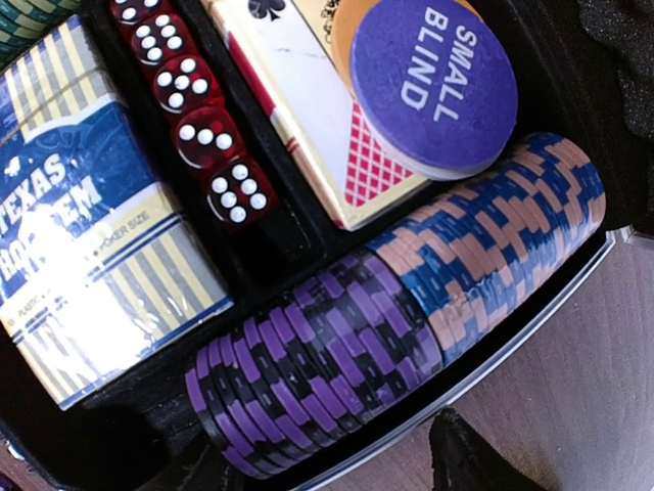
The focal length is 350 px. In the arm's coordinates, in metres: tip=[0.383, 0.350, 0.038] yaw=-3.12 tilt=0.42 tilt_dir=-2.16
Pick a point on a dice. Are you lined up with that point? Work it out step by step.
Dice: at (241, 196)
Spot straight below the gripper: (337, 428)
Gap right in the image ≈ -0.024 m
Gap up in the image ≈ 0.067 m
Image right, in the arm's axes = (cos(yaw), sin(yaw)) = (cos(-3.12), sin(-3.12)) = (-1.000, -0.022)
Image up, in the arm's axes = (-sin(yaw), cos(yaw)) = (0.022, -1.000)
Move = gap right × image right + gap up × image up = -0.024 × (-1.000, -0.022) + 0.067 × (0.022, -1.000) = (0.025, -0.066) m
Target = tip + move = (0.383, 0.350) + (0.025, -0.066) = (0.408, 0.284) m
Length of the move = √(0.025² + (-0.066)²) = 0.071 m
Lined up (within 0.02 m)? 0.071 ≥ 0.02, so no
